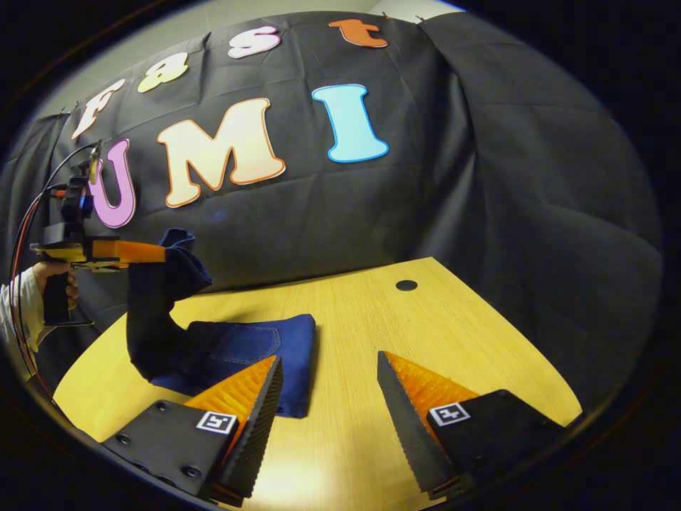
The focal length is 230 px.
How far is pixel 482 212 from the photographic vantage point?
689mm

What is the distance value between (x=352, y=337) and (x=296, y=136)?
0.592 metres

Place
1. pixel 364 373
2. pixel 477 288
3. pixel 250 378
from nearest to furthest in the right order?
1. pixel 250 378
2. pixel 364 373
3. pixel 477 288

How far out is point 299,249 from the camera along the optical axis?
0.664 metres

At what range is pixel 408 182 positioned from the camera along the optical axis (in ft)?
2.024

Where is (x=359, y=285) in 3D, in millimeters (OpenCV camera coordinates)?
(52, 94, 617)

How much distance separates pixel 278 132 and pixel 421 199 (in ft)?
1.572

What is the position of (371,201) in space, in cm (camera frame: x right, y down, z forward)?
(8.9, -17.5, 62.6)

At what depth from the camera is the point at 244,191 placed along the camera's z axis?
0.574 m

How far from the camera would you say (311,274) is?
0.702 metres

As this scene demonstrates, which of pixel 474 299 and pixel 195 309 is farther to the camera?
pixel 195 309

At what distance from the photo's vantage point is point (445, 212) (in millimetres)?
682

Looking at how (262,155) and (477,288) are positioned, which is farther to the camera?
(477,288)

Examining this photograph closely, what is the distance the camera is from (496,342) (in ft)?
0.984

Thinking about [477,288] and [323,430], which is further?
[477,288]

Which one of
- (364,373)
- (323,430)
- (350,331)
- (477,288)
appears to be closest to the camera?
(323,430)

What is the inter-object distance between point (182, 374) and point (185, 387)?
0.122ft

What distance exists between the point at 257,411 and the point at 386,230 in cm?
64.3

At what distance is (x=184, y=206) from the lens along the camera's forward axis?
0.547m

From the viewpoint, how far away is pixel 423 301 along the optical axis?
1.588 ft

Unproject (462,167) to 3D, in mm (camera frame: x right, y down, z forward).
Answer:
(415, -338, 634)

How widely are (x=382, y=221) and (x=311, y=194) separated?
0.226 meters

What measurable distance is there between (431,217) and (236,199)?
59.7cm
